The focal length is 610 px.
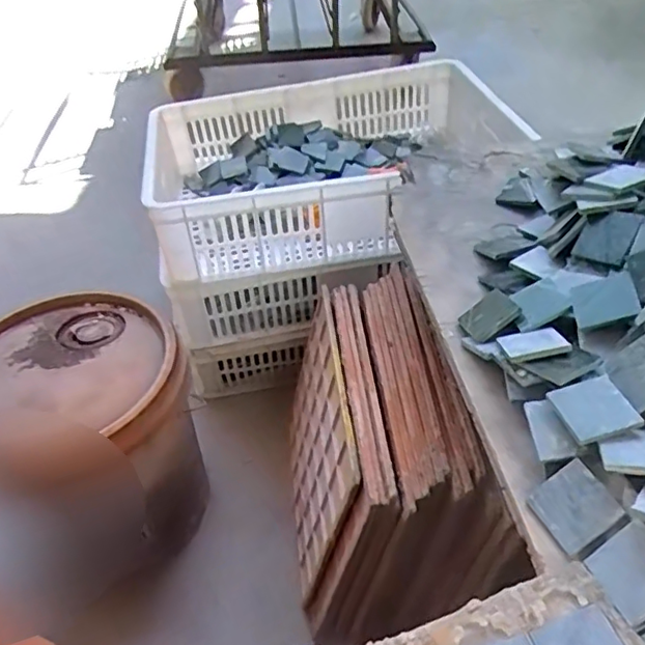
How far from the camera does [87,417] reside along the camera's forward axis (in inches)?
26.32

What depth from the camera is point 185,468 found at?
818 mm

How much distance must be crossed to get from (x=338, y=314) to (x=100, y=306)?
30.0cm

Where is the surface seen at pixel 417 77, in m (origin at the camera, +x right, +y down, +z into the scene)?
(0.157, -0.406, 1.006)

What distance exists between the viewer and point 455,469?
24.23 inches

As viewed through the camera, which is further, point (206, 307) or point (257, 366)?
point (257, 366)

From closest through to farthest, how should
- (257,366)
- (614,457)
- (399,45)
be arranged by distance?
(614,457) < (257,366) < (399,45)

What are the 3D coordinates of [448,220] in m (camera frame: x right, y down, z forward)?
(0.140, -0.113, 0.674)

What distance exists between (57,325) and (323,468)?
0.377 metres

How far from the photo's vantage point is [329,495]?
743mm

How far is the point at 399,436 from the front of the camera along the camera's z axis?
645 millimetres

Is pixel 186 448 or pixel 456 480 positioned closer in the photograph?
pixel 456 480

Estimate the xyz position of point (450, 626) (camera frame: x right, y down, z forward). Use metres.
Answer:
(0.083, 0.197, 0.393)

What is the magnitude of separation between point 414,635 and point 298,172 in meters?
0.713

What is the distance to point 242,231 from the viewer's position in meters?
0.805

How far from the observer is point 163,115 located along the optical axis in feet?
2.726

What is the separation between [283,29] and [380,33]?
0.522 meters

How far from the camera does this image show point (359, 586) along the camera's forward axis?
69.9 cm

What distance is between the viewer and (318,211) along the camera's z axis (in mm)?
813

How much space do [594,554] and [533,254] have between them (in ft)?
0.942

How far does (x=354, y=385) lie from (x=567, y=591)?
1.123 ft

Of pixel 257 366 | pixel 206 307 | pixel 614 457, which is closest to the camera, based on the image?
pixel 614 457

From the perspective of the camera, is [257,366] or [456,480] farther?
[257,366]
